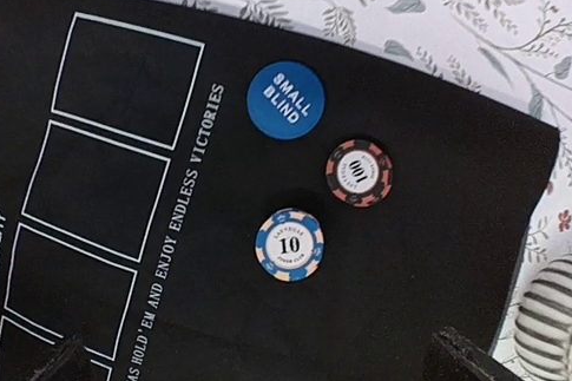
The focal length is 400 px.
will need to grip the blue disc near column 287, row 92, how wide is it around 4.9 cm
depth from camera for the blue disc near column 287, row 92 around 24.7 cm
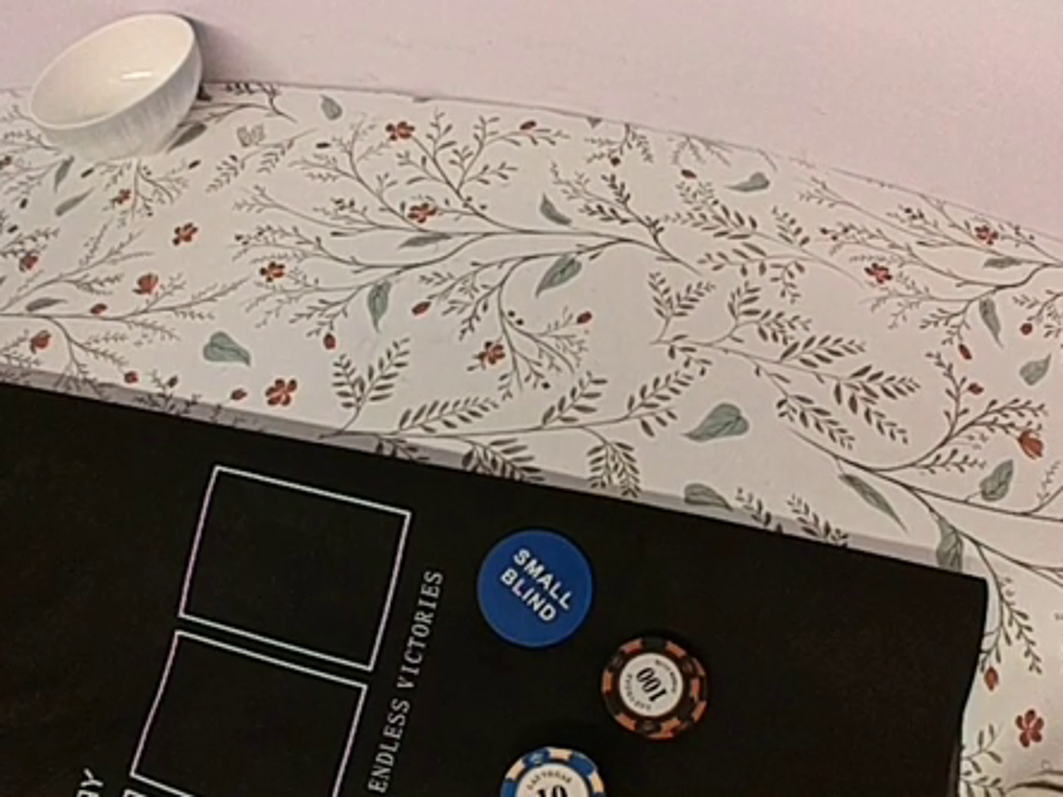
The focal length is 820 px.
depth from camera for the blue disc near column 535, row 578 around 34.1 cm
